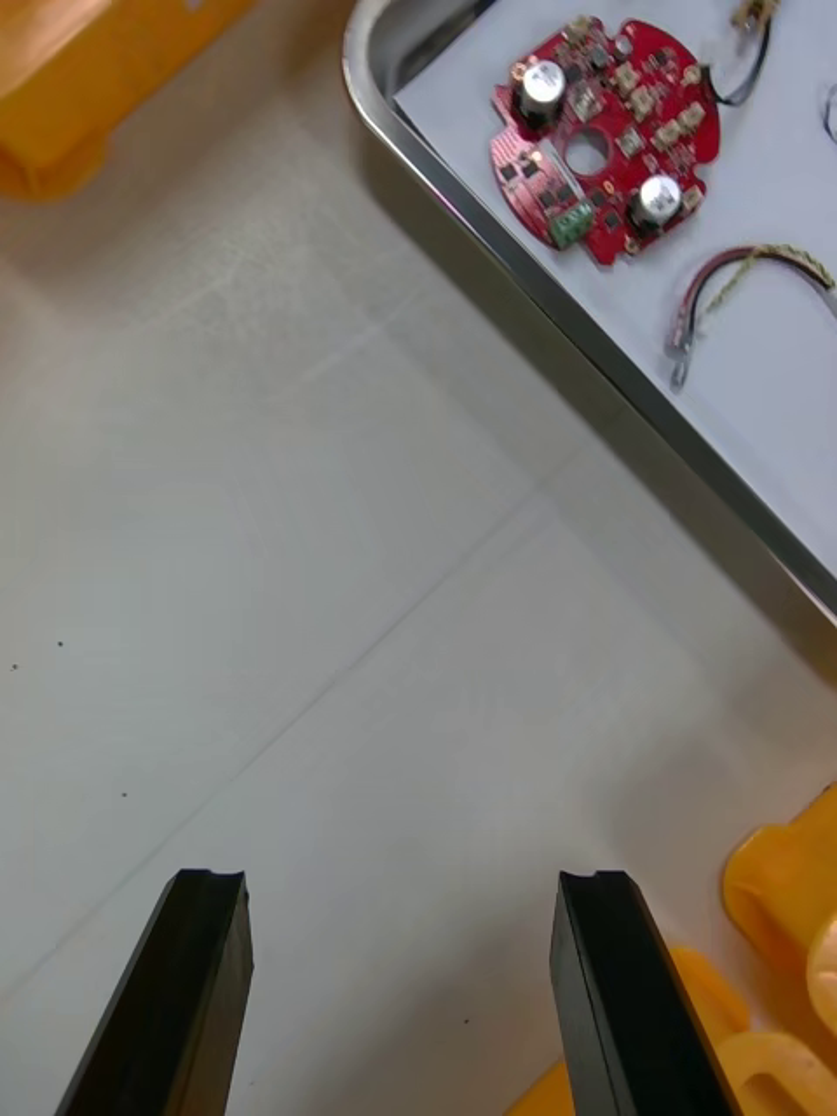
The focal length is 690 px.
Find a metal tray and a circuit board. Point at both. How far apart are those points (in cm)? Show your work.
Metal tray: at (382, 47), depth ≈ 26.5 cm
Circuit board: at (644, 102), depth ≈ 26.8 cm
Difference in the image plane ≈ 10.5 cm
Depth difference = 26.8 - 26.5 = 0.3 cm
Distance = √(difference in the image plane² + depth difference²) = √(10.5² + 0.3²) = 10.5 cm
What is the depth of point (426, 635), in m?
0.279
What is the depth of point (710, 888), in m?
0.293
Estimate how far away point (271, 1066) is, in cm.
27.5
